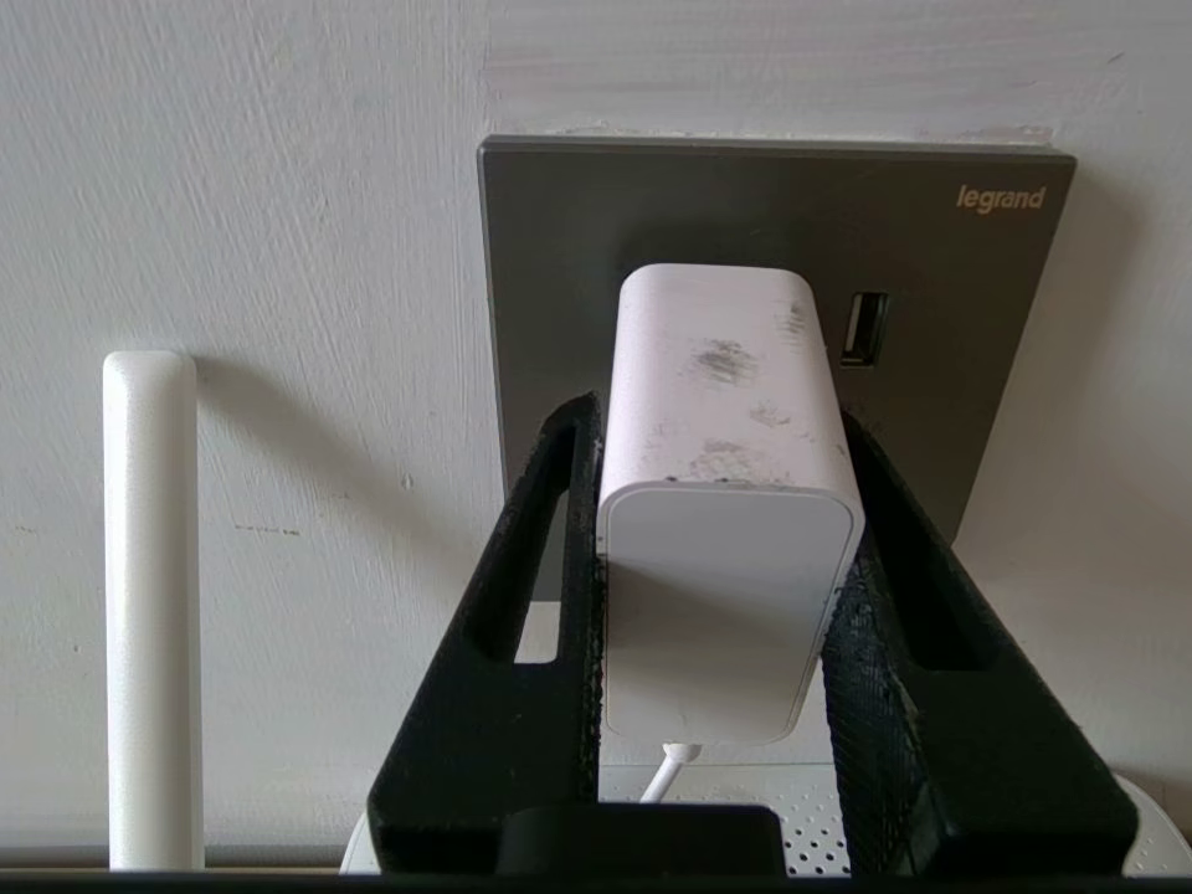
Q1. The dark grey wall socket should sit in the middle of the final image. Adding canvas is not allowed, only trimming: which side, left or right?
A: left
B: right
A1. A

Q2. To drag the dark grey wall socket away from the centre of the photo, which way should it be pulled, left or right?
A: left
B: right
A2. B

